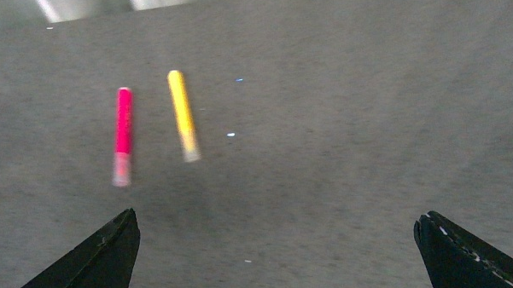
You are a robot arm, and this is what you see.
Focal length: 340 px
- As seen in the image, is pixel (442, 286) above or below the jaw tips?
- Below
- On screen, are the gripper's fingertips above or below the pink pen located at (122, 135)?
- Below
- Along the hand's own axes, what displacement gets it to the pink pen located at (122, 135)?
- 5.9 inches left, 4.6 inches down, 10.6 inches forward
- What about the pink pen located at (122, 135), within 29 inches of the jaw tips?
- Yes
